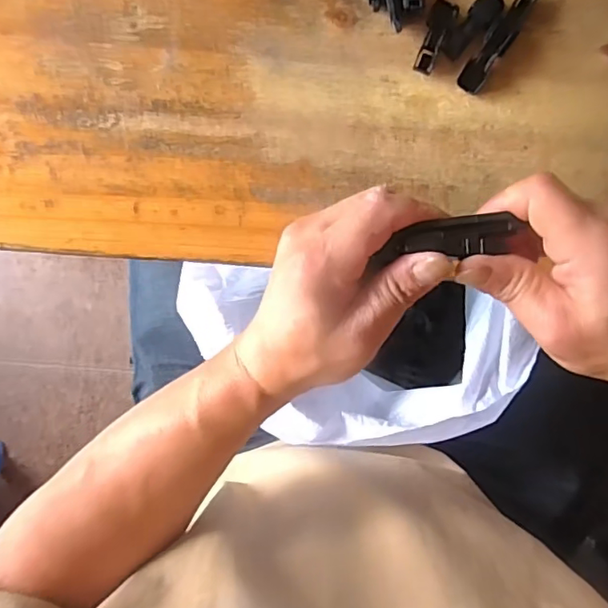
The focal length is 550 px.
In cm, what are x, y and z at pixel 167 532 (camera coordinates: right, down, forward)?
(-7.7, 13.2, 32.8)

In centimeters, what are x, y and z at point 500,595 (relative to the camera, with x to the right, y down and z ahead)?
(10.1, 14.9, 27.1)

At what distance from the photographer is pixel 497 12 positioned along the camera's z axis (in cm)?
36.4

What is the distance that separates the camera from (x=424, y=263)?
9.77 inches

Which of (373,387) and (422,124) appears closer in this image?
(422,124)

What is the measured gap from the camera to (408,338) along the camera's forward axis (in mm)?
690

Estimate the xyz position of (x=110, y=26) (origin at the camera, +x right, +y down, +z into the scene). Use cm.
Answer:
(-12.6, -18.5, 38.3)

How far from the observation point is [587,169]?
37.5 cm

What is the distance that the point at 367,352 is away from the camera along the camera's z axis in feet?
0.856

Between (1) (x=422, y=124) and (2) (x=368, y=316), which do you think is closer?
(2) (x=368, y=316)

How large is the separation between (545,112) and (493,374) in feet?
0.701

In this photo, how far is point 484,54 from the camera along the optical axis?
360 mm

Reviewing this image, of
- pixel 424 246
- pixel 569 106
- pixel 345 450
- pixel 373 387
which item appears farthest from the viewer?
pixel 373 387

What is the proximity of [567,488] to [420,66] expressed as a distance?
0.374m

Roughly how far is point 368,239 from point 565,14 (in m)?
0.270

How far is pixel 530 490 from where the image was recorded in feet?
1.548

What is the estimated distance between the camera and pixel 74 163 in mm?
381

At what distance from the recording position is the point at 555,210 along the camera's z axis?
9.24 inches

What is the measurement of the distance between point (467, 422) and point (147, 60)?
0.358m

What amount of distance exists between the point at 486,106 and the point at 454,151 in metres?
0.040

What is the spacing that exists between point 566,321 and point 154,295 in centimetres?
43.9

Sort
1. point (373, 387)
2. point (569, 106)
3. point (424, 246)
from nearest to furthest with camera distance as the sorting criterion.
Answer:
point (424, 246) → point (569, 106) → point (373, 387)

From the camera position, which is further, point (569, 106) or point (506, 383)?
point (506, 383)
